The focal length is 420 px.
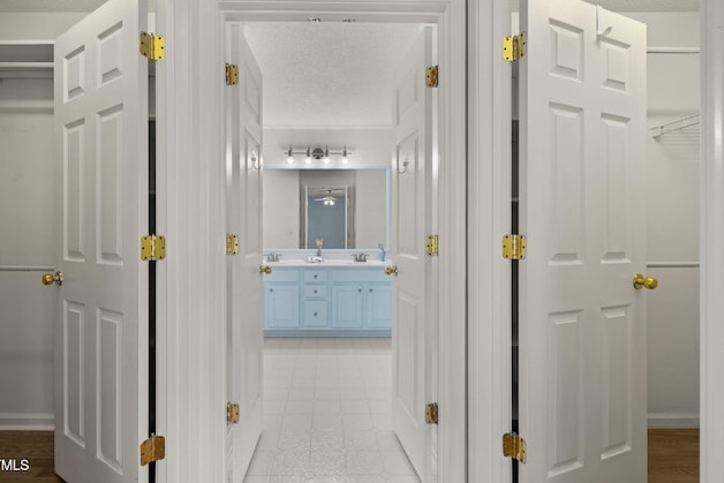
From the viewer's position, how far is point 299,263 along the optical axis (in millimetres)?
4961

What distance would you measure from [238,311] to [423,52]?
56.1 inches

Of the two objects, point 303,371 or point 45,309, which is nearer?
point 45,309

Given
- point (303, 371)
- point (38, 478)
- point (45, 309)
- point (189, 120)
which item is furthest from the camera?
point (303, 371)

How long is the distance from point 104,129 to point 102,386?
3.19 feet

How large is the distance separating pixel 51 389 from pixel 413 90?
2.60m

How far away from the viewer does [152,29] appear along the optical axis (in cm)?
214

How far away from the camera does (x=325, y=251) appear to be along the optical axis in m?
5.29

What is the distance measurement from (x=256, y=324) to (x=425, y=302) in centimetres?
93

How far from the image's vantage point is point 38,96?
2392 millimetres

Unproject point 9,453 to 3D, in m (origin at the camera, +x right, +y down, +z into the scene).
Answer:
(-1.80, 1.08, 2.14)

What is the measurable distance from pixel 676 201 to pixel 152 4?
10.0ft

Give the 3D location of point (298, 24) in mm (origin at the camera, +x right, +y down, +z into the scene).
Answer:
(-400, -1354, 2633)

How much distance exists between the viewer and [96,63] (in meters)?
1.60

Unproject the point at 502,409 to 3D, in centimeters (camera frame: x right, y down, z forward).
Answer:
(52, 63, 157)

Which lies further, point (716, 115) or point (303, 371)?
point (303, 371)

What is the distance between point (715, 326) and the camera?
88 centimetres

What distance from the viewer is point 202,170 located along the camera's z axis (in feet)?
5.18

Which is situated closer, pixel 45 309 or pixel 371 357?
pixel 45 309

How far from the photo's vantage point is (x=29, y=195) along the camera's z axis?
93.9 inches

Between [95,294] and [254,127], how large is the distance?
1086mm

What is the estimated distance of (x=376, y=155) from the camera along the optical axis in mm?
5271

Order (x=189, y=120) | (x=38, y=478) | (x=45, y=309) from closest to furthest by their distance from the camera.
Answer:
(x=189, y=120), (x=38, y=478), (x=45, y=309)
